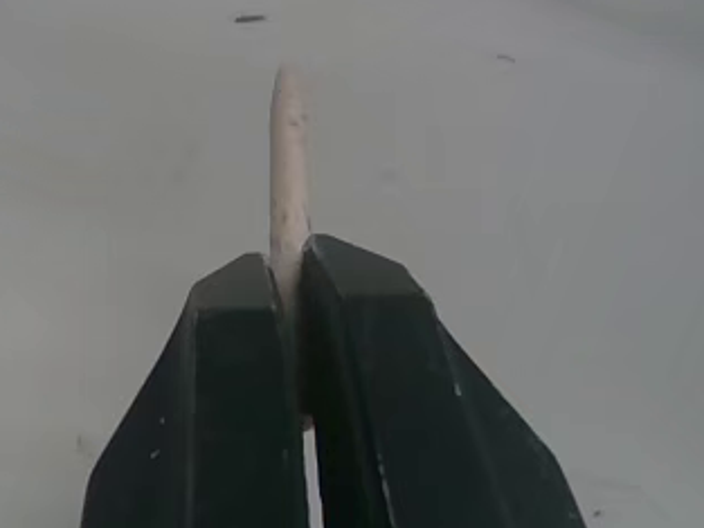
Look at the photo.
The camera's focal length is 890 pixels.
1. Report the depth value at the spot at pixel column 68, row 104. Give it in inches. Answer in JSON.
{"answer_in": 7.4}
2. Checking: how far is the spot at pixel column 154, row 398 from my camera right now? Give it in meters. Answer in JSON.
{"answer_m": 0.073}
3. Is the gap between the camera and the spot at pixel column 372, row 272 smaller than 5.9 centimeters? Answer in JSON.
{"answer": false}
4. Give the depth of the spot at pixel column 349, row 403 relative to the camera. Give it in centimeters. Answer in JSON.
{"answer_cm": 7.1}
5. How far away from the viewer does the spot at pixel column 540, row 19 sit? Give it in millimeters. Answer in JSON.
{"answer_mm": 232}
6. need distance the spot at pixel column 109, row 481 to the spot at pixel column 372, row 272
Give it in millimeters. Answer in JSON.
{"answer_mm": 32}
